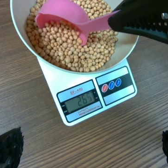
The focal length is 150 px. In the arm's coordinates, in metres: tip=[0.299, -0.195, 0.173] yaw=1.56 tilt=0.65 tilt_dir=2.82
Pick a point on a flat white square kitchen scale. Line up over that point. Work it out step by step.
Flat white square kitchen scale: at (122, 93)
Spot straight below the gripper: (73, 118)
Offset right in the picture ≈ 0.090 m
Offset up in the picture ≈ 0.045 m
Picture right, in the arm's axes = (cos(yaw), sin(yaw)) = (cos(1.56), sin(1.56)) = (0.011, 1.000)
Picture up, in the arm's axes = (-sin(yaw), cos(yaw)) = (-1.000, 0.011)
Move = offset right · picture right + offset up · picture up = 0.090 · (0.011, 1.000) + 0.045 · (-1.000, 0.011) = (-0.044, 0.090) m
Target = tip + move = (0.299, -0.195) + (-0.044, 0.090) = (0.255, -0.105) m
Length of the move = √((-0.044)² + 0.090²) = 0.100 m
Lined up before moving (within 0.02 m)? 0.100 ≥ 0.02, so no
